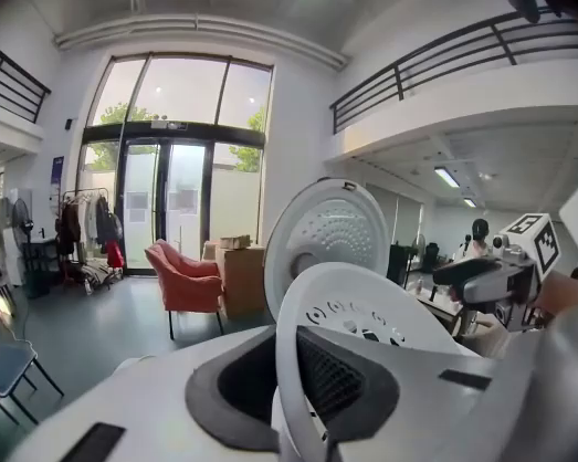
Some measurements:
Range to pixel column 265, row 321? about 5.7 ft
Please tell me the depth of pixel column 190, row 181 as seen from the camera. about 8.4 ft
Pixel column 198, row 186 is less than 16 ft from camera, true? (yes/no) yes
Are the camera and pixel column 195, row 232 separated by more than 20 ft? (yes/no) no
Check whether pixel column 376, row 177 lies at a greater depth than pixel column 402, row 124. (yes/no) yes
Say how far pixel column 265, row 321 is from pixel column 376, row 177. about 13.2 ft
